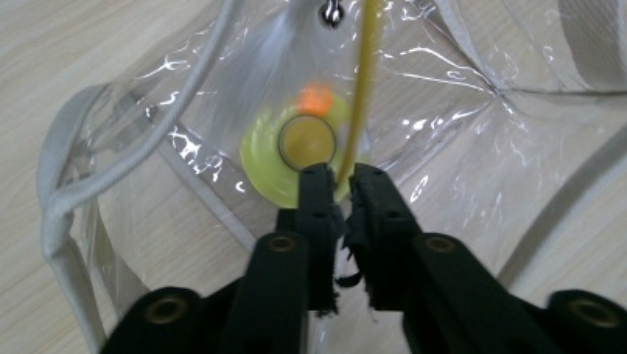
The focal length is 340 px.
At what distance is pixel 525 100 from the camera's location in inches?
11.34

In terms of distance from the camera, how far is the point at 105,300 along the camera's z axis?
0.259 meters

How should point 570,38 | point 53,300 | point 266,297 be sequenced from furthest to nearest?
1. point 53,300
2. point 570,38
3. point 266,297

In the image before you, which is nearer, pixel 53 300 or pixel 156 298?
pixel 156 298

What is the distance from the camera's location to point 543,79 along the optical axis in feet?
0.951

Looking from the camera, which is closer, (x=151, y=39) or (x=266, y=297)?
(x=266, y=297)

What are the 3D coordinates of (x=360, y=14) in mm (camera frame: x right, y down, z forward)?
(38, -134, 277)

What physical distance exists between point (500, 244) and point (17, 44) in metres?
0.418

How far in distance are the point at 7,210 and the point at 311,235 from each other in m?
0.291

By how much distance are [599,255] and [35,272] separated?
1.517ft

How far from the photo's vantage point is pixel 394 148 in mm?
278

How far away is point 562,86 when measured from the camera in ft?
0.954

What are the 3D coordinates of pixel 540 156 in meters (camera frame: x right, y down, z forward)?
(0.194, -0.018, 0.288)

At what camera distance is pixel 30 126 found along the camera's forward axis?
0.257m

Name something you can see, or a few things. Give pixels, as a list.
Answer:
- thin cord (361, 106)
- round yellow toy (293, 152)

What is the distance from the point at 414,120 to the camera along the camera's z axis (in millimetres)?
280

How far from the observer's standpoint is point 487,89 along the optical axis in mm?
285

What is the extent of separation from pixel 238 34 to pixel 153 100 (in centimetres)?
8.5
